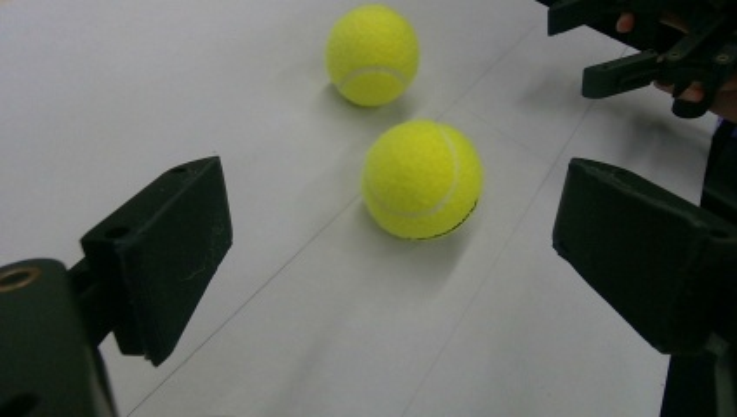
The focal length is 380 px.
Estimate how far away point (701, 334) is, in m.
0.07
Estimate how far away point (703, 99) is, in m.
0.28
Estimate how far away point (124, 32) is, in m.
0.28
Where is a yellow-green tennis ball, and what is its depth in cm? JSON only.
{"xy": [372, 51], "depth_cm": 23.8}
